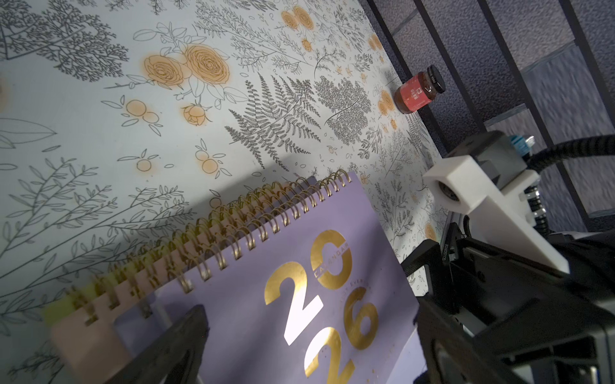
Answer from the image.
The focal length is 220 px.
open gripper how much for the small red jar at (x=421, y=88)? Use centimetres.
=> 6.0 cm
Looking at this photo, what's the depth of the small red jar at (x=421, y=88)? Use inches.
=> 17.0 in
